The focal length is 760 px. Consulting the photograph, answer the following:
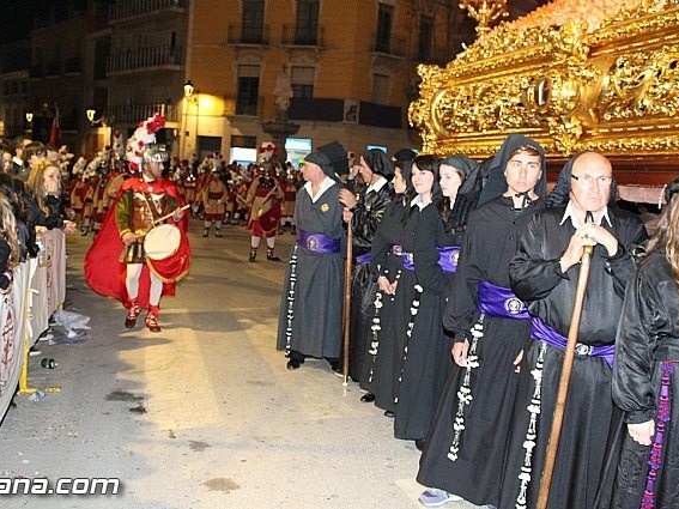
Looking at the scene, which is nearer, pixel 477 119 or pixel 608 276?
pixel 608 276

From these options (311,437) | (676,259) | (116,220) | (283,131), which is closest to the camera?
(676,259)

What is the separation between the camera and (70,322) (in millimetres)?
8174

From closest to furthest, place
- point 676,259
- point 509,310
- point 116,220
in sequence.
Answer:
point 676,259 → point 509,310 → point 116,220

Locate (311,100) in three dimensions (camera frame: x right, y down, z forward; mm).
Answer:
(-1310, -7334, 36168)

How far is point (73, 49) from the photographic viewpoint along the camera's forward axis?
51.5 m

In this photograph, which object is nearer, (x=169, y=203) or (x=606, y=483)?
(x=606, y=483)

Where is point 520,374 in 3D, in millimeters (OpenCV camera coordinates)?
(921, 611, 3907)

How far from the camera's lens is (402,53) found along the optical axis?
3701 cm

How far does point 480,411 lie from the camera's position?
4209 mm

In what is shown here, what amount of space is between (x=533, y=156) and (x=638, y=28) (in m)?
1.09

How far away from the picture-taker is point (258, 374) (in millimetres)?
6896

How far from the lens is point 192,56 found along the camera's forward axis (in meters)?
38.7

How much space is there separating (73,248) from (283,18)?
23981 millimetres

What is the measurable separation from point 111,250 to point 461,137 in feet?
14.7

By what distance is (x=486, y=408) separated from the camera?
13.7ft

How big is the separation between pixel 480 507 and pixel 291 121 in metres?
33.0

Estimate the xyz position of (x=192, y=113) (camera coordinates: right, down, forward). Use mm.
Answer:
(-7434, -7131, 38319)

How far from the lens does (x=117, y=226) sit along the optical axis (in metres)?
8.33

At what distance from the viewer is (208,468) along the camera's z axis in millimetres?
4644

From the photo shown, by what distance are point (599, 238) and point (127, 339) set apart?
19.0 feet

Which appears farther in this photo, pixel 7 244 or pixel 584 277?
pixel 7 244

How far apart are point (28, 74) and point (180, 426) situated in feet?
192
